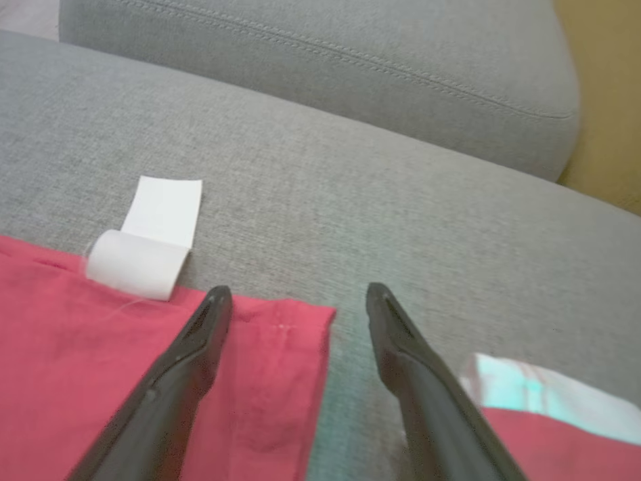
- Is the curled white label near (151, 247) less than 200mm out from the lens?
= Yes.
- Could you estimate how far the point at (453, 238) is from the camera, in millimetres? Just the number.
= 164
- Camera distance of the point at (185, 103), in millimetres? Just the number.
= 181
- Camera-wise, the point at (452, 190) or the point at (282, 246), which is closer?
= point at (282, 246)
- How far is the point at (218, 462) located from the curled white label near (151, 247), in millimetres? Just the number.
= 70
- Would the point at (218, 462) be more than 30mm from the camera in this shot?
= Yes.
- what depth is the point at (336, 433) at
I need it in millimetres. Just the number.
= 98
